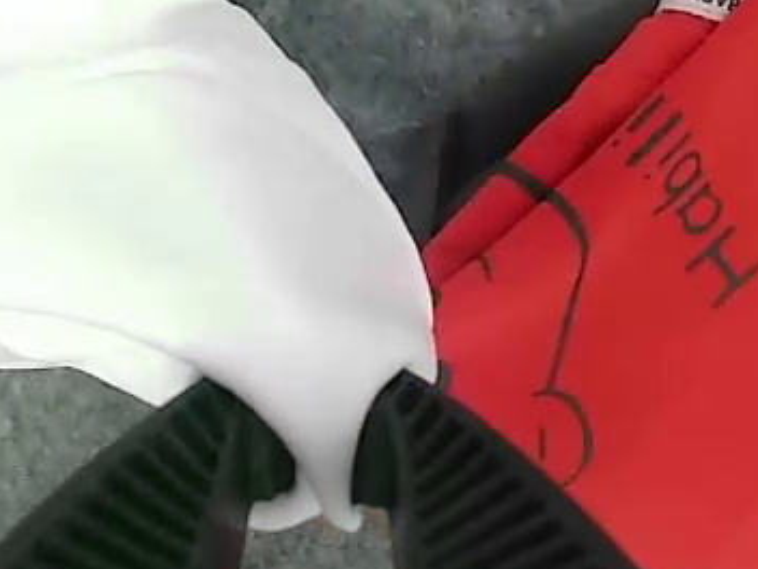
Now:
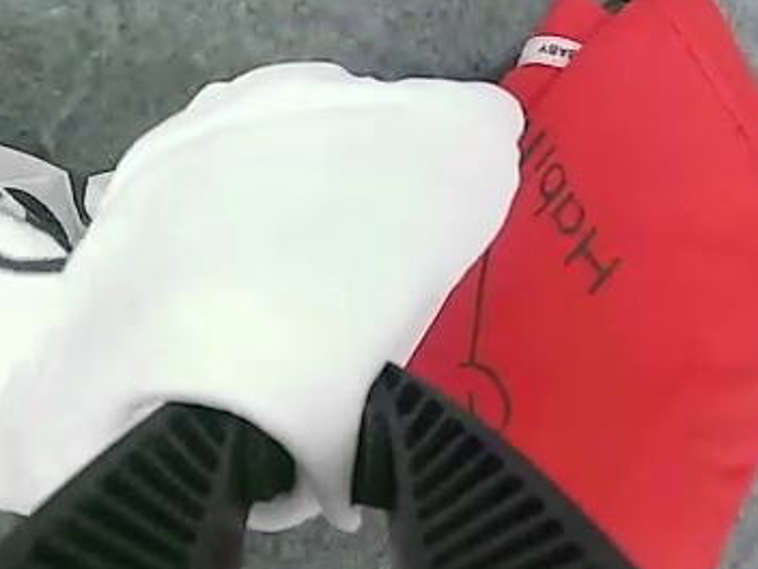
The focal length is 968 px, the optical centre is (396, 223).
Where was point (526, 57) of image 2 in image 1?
[670, 0]
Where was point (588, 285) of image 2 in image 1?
[713, 297]
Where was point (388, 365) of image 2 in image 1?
on the gripper
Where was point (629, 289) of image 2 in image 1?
out of view
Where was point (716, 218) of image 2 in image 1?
out of view
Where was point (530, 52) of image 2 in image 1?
out of view
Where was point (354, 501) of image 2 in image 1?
on the gripper
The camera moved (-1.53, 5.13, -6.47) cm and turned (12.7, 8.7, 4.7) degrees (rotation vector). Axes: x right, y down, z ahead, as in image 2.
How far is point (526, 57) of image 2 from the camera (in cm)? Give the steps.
In image 1: (670, 0)
Lens distortion: small
Corrected for the turn = (670, 0) rotated by (-12.7, -8.7, -4.7) degrees = (502, 207)
Parallax in y = 207 - 57 = 150 px
Pixels from centre = 207 - 223 = -16 px
Depth = (focal length * move down - pixels from centre * move ahead) / parallax = (968 * 5.13 - (-16) * (-6.47)) / 150 = (4965.84 - 103.52) / 150 = 4862.32 / 150 = 32.4 cm
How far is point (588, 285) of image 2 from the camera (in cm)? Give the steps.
In image 1: (713, 297)
Lens distortion: small
Corrected for the turn = (713, 297) rotated by (-12.7, -8.7, -4.7) degrees = (579, 492)
Parallax in y = 492 - 285 = 207 px
Pixels from centre = 492 - 223 = 269 px
Depth = (focal length * move down - pixels from centre * move ahead) / parallax = (968 * 5.13 - 269 * (-6.47)) / 207 = (4965.84 - (-1740.43)) / 207 = 6706.27 / 207 = 32.4 cm
